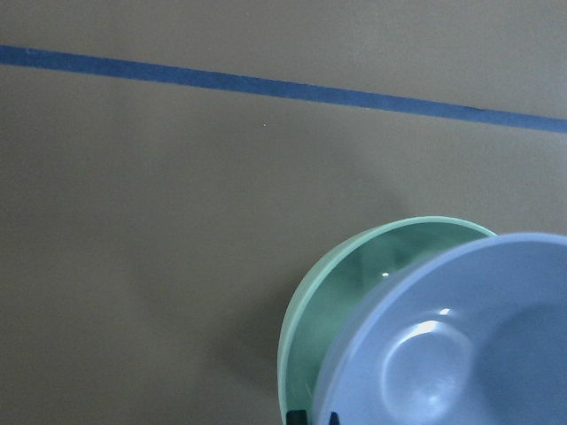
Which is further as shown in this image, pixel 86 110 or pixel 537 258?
pixel 86 110

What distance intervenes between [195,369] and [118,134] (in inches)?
5.58

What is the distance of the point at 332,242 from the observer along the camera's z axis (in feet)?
0.843

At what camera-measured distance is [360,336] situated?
16.8cm

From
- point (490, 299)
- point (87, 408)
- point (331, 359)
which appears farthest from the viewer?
point (87, 408)

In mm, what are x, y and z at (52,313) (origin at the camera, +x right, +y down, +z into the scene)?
(-125, 54, 223)

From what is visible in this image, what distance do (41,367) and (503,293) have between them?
0.803 ft

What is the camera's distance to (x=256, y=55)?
24.1 cm

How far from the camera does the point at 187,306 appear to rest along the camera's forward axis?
23.8cm

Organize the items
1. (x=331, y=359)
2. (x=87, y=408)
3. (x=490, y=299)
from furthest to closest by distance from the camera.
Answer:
(x=87, y=408), (x=490, y=299), (x=331, y=359)

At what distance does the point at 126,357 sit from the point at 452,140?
0.243 metres

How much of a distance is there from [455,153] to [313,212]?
0.349ft

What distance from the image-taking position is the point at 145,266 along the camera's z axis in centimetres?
23.2

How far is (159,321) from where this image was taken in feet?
0.772

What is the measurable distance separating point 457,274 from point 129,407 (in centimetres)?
19.3

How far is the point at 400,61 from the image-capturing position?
262 mm

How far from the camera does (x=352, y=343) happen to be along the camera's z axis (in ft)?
0.545

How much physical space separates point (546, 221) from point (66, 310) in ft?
1.045

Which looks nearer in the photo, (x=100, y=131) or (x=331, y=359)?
(x=331, y=359)

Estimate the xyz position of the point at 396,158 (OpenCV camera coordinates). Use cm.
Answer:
(7.3, -3.6, 26.5)

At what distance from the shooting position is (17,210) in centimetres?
21.7

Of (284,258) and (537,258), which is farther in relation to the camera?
(284,258)

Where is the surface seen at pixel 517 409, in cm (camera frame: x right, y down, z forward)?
(12.0, 10.0, 20.9)
